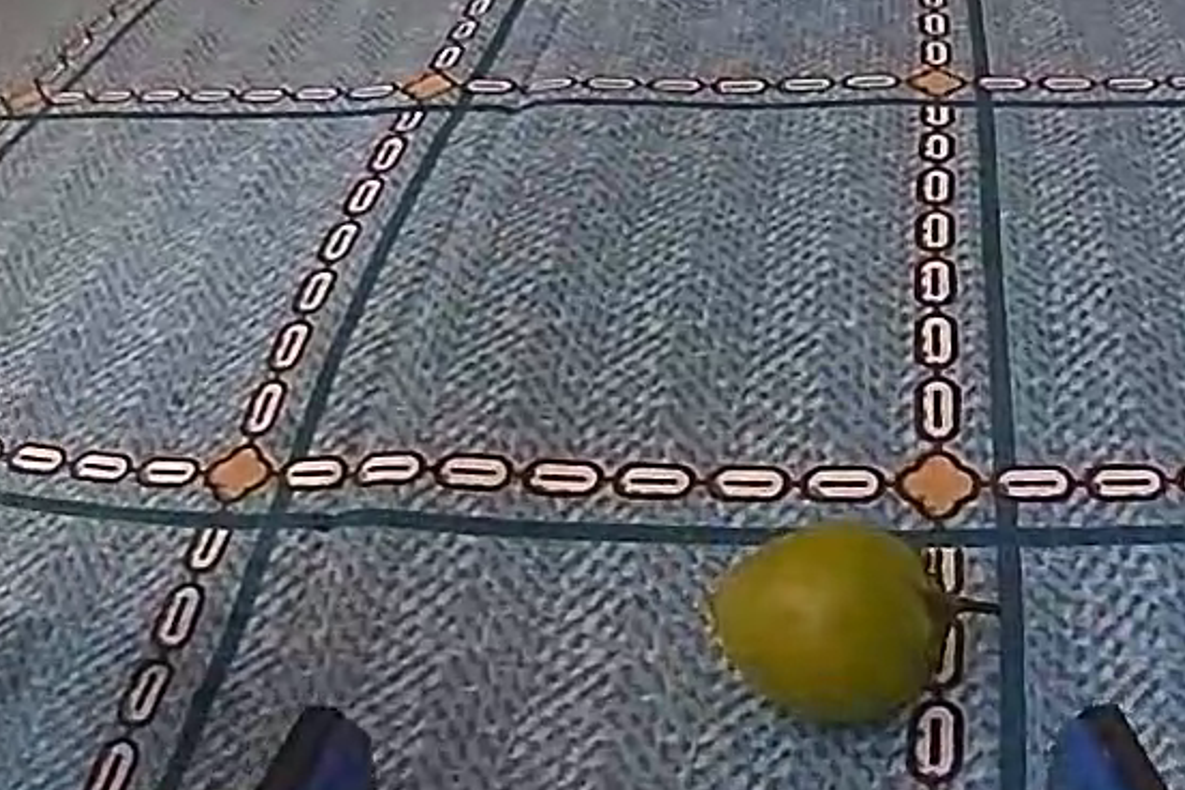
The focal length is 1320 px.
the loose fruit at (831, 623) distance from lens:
17.7 centimeters
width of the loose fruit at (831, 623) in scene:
3.1 centimeters
